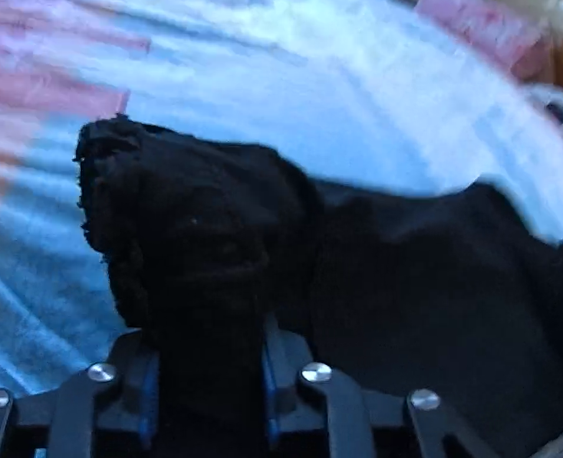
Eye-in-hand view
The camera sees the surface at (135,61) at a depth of 268 millimeters.
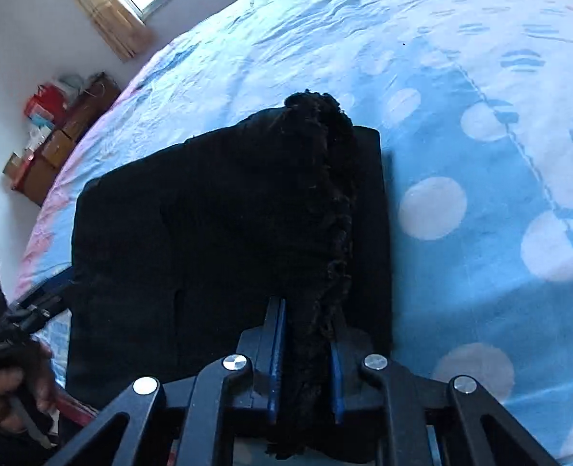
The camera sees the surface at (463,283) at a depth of 92 millimeters.
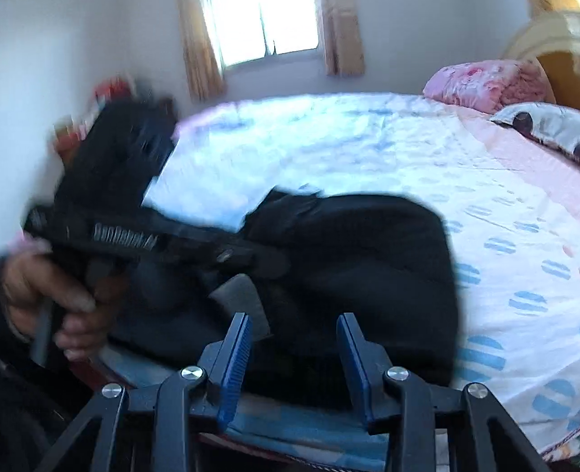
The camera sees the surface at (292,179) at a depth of 460 millimeters.
